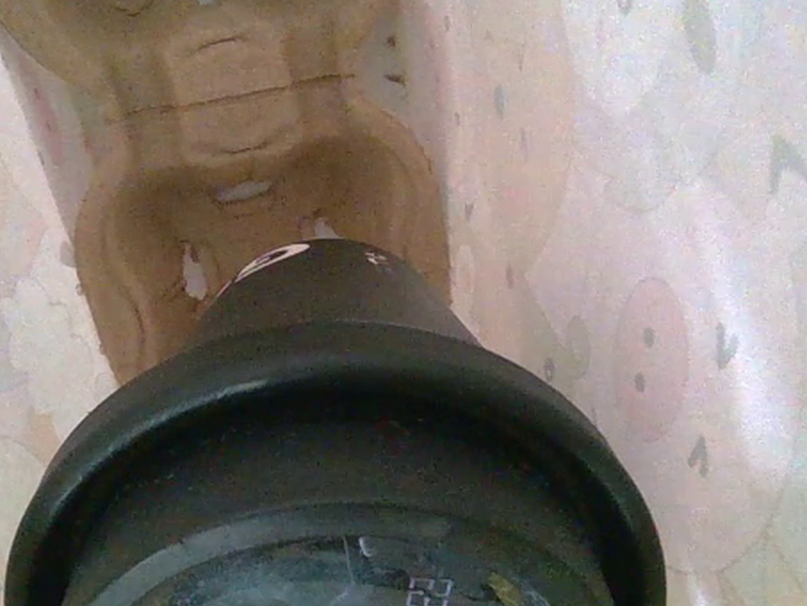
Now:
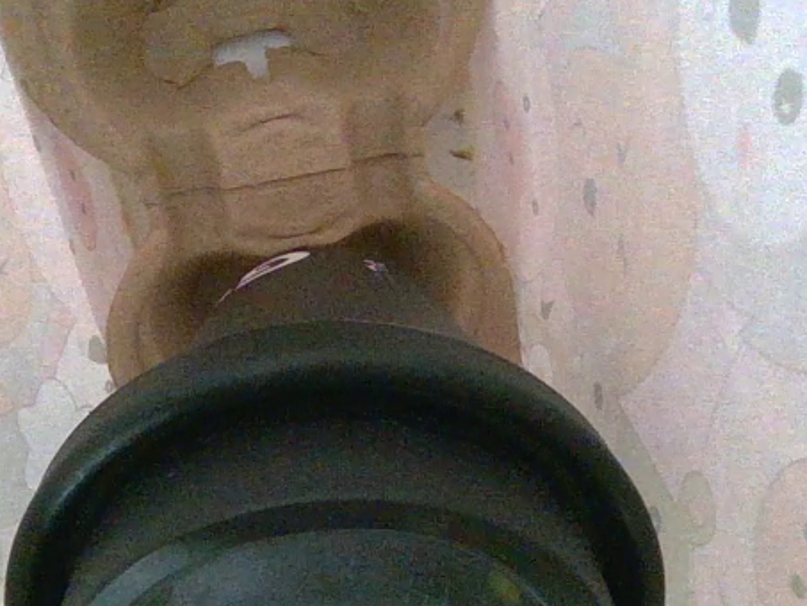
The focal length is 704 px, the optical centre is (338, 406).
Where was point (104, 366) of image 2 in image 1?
[73, 270]
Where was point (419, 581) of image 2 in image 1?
moved
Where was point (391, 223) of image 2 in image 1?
[329, 140]
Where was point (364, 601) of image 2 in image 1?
moved
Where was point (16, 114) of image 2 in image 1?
out of view
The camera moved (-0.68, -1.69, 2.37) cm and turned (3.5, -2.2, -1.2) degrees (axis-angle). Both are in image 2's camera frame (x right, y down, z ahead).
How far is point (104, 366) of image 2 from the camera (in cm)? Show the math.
Same point in image 1: (73, 270)
Lens distortion: small
Without the rotation = (73, 270) rotated by (-3.5, 2.2, 1.2) degrees = (108, 311)
Disparity in y = 311 - 366 = -55 px
Pixels from centre = 311 - 406 = -95 px
Depth = (focal length · move down - pixels from centre · move ahead) / disparity = (704 · (-1.69) - (-95) · 2.37) / (-55) = (-1189.76 - (-225.15)) / (-55) = -964.61 / (-55) = 17.5 cm
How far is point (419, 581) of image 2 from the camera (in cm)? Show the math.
Same point in image 1: it moved, so can't triangulate
Depth by eye ≈ 7.2 cm
